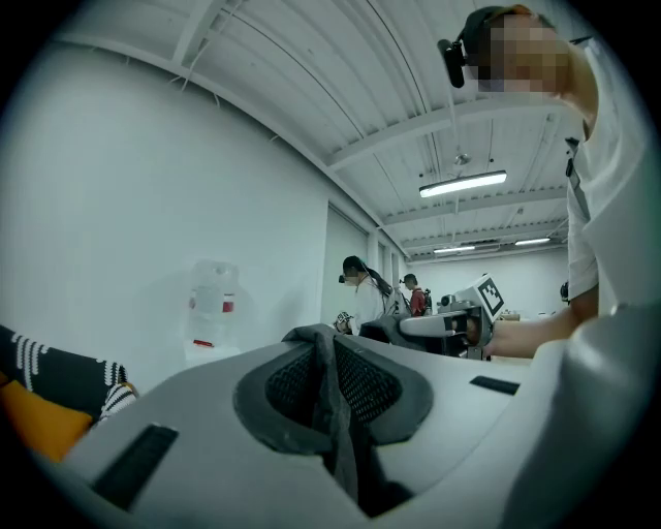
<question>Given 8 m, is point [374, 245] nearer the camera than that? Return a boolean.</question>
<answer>true</answer>
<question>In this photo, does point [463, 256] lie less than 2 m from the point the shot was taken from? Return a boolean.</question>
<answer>false</answer>
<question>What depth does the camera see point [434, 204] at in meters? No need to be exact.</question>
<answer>2.5 m</answer>
